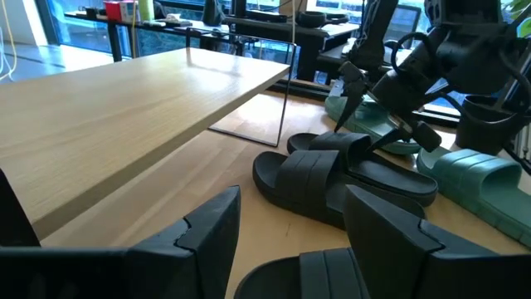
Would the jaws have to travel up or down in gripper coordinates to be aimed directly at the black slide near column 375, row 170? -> Down
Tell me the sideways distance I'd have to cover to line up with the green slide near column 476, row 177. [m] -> Right 0.291 metres
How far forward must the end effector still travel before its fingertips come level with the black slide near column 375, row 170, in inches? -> Around 11.5 inches
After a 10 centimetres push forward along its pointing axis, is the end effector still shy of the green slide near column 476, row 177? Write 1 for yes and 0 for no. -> 1
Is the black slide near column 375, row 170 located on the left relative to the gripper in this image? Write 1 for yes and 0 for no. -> 0
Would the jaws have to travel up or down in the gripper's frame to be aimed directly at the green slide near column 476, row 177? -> Down
